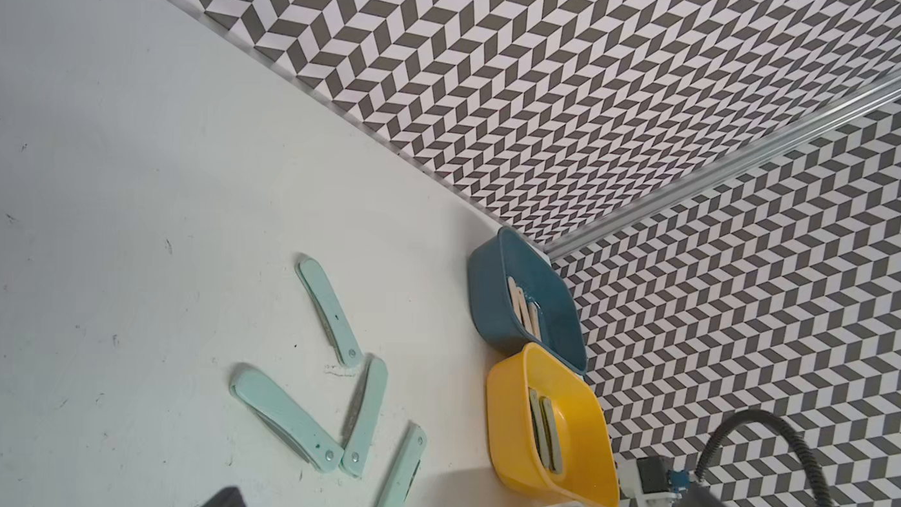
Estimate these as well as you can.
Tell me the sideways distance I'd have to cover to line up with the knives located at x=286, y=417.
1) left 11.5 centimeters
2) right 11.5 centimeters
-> 1
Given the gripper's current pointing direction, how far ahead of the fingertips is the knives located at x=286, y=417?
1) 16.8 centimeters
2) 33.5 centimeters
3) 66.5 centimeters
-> 1
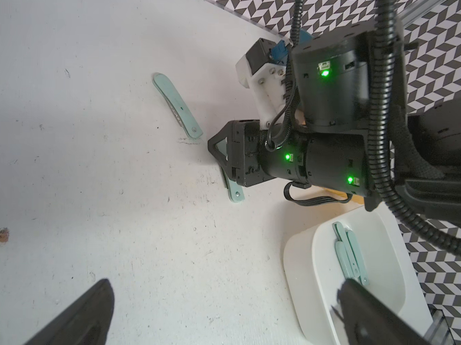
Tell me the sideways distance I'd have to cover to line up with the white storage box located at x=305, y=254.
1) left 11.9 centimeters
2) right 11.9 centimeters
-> 2
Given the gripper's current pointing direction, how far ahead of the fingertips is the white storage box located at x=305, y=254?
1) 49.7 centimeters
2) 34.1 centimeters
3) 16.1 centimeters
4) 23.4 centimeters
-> 3
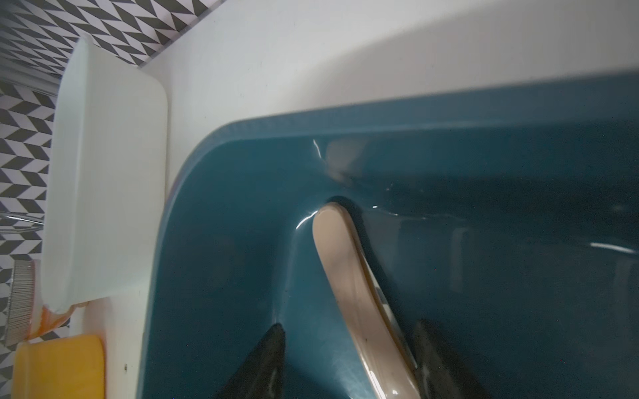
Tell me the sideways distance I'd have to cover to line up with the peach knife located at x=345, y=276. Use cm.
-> right 0.3 centimeters
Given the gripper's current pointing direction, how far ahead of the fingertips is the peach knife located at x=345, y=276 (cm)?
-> 1.5 centimeters
